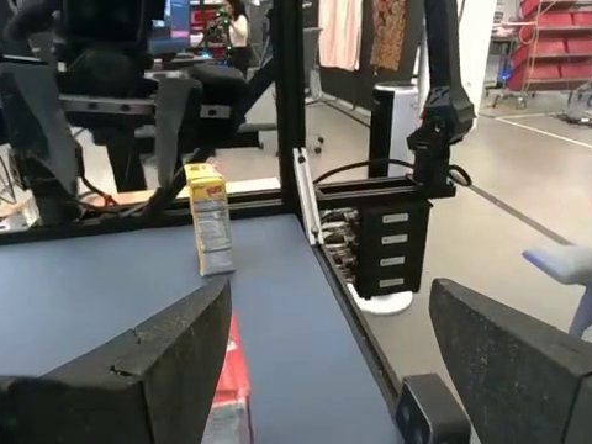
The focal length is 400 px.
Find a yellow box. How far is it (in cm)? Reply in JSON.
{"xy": [206, 180], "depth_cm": 43.6}
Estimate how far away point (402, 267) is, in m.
0.70
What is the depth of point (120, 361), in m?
0.06
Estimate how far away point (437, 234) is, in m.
2.23
